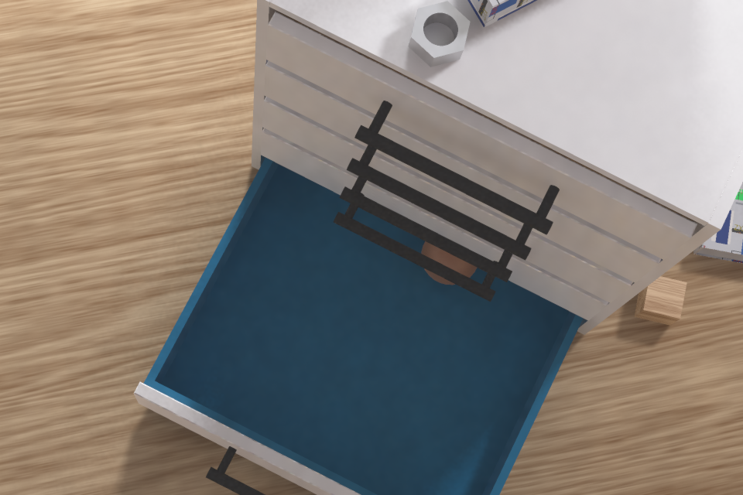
In the real scene, the cube @ (662,301) and the nut @ (446,18) are separated by 0.5 m, point to point.
The cube @ (662,301) lies at roughly 1.6 m from the camera.
Taking the nut @ (446,18) as the reference, point (354,222) is farther away by 0.3 m.
